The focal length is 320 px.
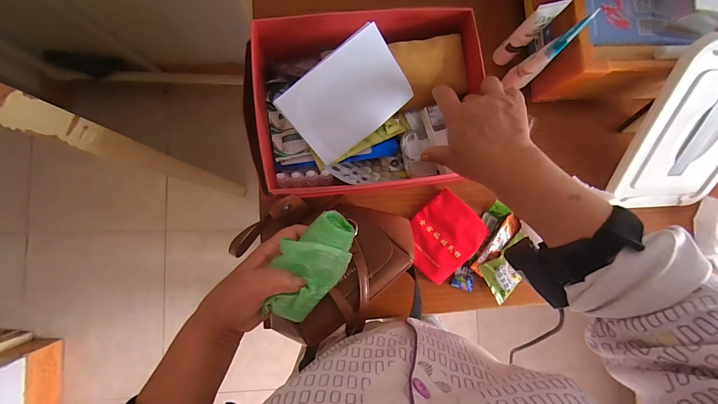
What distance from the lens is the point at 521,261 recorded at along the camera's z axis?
322 millimetres

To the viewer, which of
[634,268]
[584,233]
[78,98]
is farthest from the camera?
[78,98]

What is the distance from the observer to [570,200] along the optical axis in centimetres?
27.4

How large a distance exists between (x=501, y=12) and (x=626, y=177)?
13.41 inches

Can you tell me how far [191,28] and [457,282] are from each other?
4.213 ft

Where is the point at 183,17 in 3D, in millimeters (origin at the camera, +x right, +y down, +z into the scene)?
(-627, -659, 1132)

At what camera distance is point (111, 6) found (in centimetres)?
94.8

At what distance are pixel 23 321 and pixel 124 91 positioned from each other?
2.961ft

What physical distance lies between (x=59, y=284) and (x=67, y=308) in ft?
0.300

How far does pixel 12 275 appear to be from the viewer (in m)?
1.124

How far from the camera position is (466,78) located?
0.434 metres

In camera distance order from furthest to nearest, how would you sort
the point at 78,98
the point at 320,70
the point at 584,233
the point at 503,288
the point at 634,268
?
the point at 78,98 → the point at 503,288 → the point at 320,70 → the point at 584,233 → the point at 634,268

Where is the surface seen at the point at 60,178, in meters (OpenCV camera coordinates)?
(-1.114, -0.089, 1.180)

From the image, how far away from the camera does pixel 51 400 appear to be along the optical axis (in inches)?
42.13

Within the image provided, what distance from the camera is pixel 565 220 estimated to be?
275mm

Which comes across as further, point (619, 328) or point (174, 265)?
point (174, 265)

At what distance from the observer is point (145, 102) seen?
121.1cm

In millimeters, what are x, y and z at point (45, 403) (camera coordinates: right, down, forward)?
(-1041, 668, 1050)

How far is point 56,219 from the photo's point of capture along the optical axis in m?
1.158

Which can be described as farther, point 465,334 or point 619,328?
point 465,334

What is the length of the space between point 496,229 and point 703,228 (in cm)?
35.5

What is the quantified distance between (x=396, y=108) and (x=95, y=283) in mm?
1325

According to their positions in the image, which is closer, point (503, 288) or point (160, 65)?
point (503, 288)
